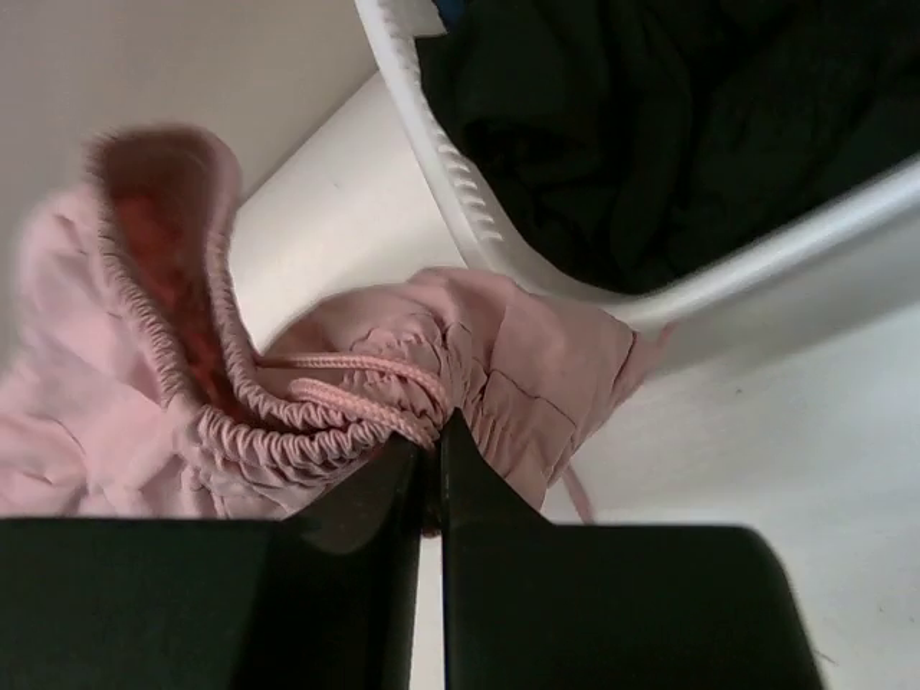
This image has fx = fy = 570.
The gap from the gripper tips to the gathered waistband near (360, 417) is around 1 in.
